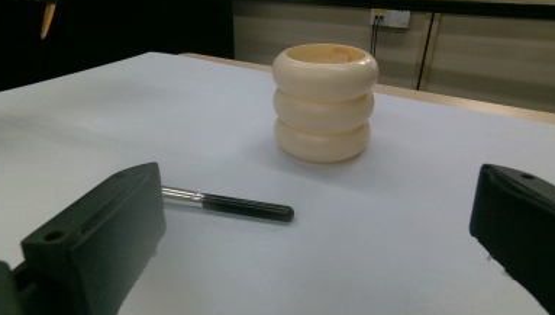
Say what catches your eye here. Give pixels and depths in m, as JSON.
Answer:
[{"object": "brush", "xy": [231, 203], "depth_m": 0.254}, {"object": "cup", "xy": [326, 102], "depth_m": 0.278}]

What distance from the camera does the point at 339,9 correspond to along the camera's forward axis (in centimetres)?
147.8

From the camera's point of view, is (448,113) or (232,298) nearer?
(232,298)

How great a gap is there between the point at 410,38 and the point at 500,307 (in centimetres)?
145.2

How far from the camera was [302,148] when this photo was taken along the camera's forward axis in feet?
1.013

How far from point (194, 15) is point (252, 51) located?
613 millimetres

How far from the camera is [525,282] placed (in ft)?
0.228

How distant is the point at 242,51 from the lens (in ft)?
6.140

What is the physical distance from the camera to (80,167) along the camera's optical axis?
12.64 inches

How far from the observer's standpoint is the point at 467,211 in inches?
9.85

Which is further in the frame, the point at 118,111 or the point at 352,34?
the point at 352,34

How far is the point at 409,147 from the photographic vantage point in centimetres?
33.9

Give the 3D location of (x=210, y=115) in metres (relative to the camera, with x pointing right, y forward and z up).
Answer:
(-0.088, 0.420, 0.056)

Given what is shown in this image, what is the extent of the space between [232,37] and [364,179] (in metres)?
1.367

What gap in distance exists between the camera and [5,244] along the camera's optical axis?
0.774 feet

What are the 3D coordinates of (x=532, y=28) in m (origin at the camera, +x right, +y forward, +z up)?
(0.984, 1.161, 0.498)

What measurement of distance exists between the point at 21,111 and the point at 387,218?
19.62 inches
